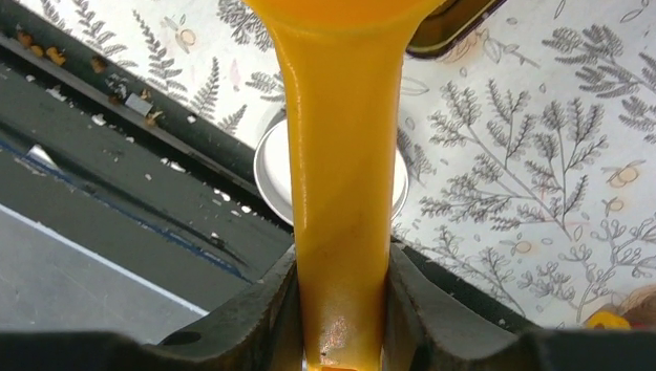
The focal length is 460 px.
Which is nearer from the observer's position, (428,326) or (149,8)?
(428,326)

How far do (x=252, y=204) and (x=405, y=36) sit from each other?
0.223m

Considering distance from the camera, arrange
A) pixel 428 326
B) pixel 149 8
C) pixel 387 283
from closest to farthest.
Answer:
pixel 428 326
pixel 387 283
pixel 149 8

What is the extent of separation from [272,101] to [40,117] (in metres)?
0.149

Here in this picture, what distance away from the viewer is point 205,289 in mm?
344

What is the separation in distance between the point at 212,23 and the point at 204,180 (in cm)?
10.0

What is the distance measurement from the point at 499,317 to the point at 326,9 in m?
0.310

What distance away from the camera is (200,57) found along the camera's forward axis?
0.767 feet

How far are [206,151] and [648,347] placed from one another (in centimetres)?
27.5

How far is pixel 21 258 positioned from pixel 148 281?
0.108 m

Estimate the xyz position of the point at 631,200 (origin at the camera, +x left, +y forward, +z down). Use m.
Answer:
(-0.161, 0.233, 0.008)

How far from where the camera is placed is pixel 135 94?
27.6 cm

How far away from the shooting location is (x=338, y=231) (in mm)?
99

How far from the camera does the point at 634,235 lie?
246 mm

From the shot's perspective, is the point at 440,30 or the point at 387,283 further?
the point at 440,30

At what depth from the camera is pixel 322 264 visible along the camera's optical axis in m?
0.104

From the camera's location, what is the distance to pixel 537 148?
0.227 m

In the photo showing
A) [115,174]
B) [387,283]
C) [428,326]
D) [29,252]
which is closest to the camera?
[428,326]

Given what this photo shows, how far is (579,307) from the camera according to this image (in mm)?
287

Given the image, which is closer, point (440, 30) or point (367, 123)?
point (367, 123)

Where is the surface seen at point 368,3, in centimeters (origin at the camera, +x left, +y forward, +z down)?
(-0.7, 7.5, -3.0)

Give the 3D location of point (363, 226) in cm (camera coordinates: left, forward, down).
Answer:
(-0.8, 9.8, 0.9)

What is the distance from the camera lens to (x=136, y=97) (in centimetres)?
27.7
